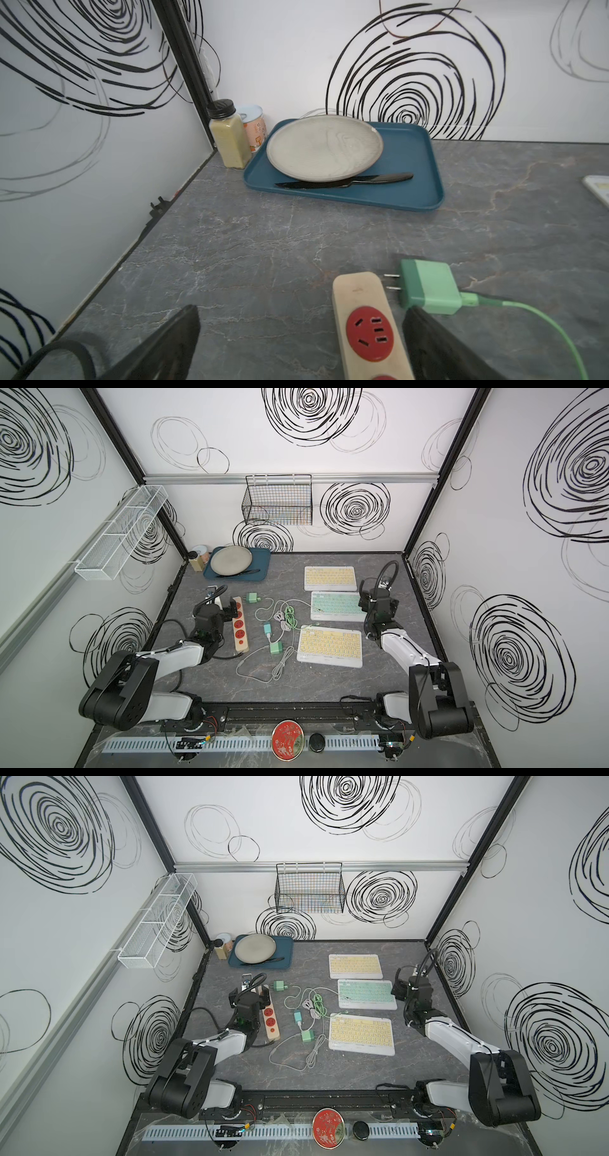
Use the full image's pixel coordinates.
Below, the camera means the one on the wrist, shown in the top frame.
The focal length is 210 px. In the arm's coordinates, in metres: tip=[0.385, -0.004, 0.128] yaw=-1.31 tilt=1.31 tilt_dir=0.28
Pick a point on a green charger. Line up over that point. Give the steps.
Green charger: pixel (428, 286)
Spot straight below the gripper: (314, 374)
Error right in the picture ≈ 0.108 m
Error up in the picture ≈ 0.053 m
Picture right, in the arm's axes = (cos(yaw), sin(yaw)) = (cos(-1.31), sin(-1.31)) = (0.258, -0.966)
Picture up, in the arm's axes = (-sin(yaw), cos(yaw)) = (0.966, 0.258)
Move = error right × picture right + error up × picture up = 0.108 × (0.258, -0.966) + 0.053 × (0.966, 0.258) = (0.079, -0.091) m
Goal = tip + move = (0.385, -0.004) + (0.079, -0.091) = (0.464, -0.095) m
Distance to move = √(0.079² + (-0.091)²) = 0.121 m
Lined up already (within 0.02 m)? 0.121 ≥ 0.02, so no
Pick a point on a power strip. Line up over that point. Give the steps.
Power strip: pixel (368, 331)
Spot straight below the gripper: (314, 374)
Error right in the picture ≈ 0.046 m
Error up in the picture ≈ 0.020 m
Picture right, in the arm's axes = (cos(yaw), sin(yaw)) = (cos(-1.31), sin(-1.31)) = (0.258, -0.966)
Picture up, in the arm's axes = (-sin(yaw), cos(yaw)) = (0.966, 0.258)
Move = error right × picture right + error up × picture up = 0.046 × (0.258, -0.966) + 0.020 × (0.966, 0.258) = (0.031, -0.039) m
Goal = tip + move = (0.385, -0.004) + (0.031, -0.039) = (0.416, -0.043) m
Distance to move = √(0.031² + (-0.039)²) = 0.050 m
Lined up already (within 0.02 m)? 0.050 ≥ 0.02, so no
